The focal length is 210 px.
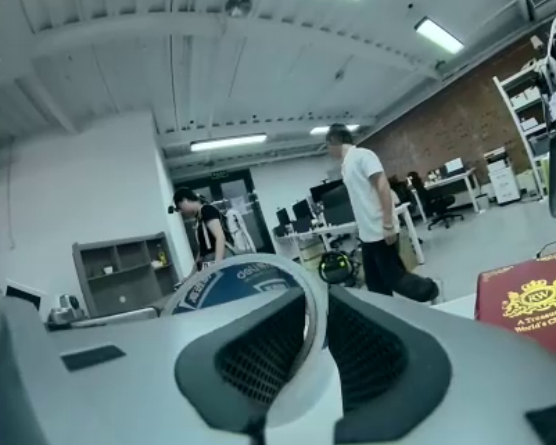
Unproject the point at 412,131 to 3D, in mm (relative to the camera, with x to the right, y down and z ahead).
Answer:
(2914, -1947, 3681)

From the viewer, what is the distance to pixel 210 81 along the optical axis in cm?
215.9

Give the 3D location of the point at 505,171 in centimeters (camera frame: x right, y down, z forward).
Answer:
(356.7, -66.4, 208.9)

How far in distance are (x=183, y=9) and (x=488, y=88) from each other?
4.64m

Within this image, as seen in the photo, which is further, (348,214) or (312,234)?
(312,234)

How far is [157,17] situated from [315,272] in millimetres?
4038

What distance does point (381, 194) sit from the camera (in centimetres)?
113.3

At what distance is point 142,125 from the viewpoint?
2.23 m

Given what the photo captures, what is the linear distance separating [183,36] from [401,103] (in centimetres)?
439.4

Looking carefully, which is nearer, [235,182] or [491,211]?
[491,211]

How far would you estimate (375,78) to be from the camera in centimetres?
278.4

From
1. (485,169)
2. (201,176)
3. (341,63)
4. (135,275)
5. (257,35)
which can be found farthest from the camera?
(201,176)

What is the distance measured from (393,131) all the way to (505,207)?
114.57 inches

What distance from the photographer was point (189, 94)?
7.530 ft

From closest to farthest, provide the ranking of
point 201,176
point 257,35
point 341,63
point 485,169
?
point 257,35
point 341,63
point 485,169
point 201,176

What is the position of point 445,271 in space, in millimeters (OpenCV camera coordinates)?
(1643, 557, 1712)

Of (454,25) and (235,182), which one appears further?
(235,182)

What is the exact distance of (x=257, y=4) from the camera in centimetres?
128.0

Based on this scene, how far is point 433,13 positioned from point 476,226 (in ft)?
9.91

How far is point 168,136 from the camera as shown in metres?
2.98

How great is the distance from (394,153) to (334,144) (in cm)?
382.7

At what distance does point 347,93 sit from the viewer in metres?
3.15

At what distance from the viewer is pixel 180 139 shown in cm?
306.4
